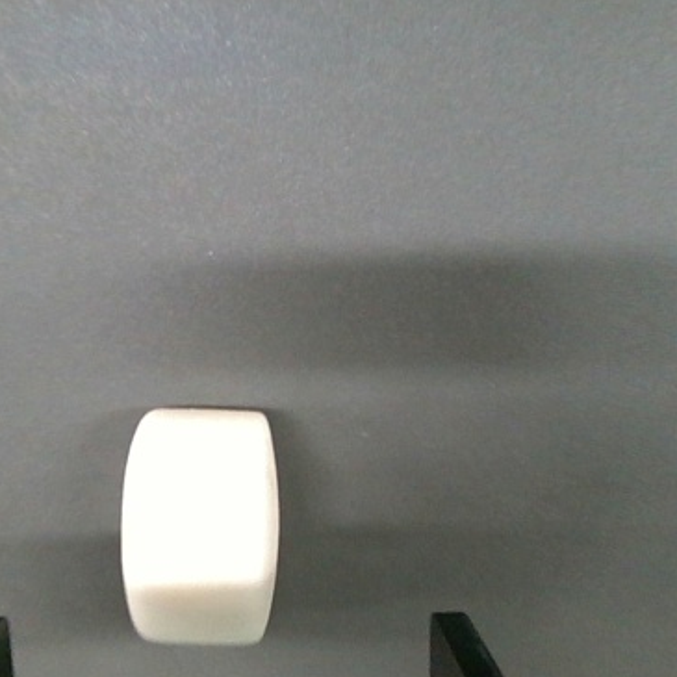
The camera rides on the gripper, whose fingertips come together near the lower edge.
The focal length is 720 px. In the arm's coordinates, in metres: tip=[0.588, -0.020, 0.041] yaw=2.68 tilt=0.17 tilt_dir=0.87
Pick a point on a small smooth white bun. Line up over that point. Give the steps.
Small smooth white bun: pixel (203, 525)
Spot straight below the gripper: (228, 633)
Error right in the picture ≈ -0.005 m
Error up in the picture ≈ 0.029 m
Picture right, in the arm's axes = (cos(yaw), sin(yaw)) = (cos(2.68), sin(2.68)) = (-0.895, 0.445)
Picture up, in the arm's axes = (-sin(yaw), cos(yaw)) = (-0.445, -0.895)
Move = error right × picture right + error up × picture up = -0.005 × (-0.895, 0.445) + 0.029 × (-0.445, -0.895) = (-0.008, -0.028) m
Goal = tip + move = (0.588, -0.020) + (-0.008, -0.028) = (0.580, -0.048) m
Length of the move = √((-0.008)² + (-0.028)²) = 0.029 m
Lined up to begin with (within 0.02 m)? 0.029 ≥ 0.02, so no
